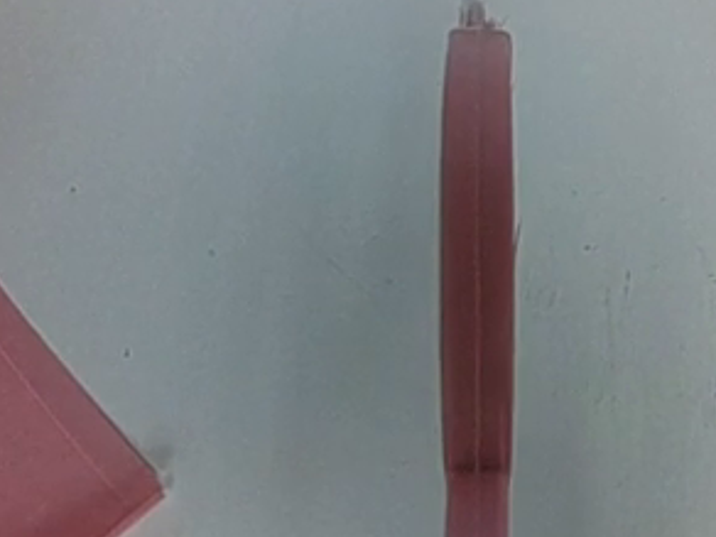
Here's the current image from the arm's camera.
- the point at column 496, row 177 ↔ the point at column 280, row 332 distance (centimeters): 21.5
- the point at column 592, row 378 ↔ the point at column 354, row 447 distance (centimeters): 9.5
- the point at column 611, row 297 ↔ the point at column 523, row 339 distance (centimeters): 4.0
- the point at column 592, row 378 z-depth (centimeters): 31.4
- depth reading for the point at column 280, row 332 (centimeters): 32.0
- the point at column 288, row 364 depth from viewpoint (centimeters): 31.7
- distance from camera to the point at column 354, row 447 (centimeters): 30.7
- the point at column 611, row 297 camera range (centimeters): 32.4
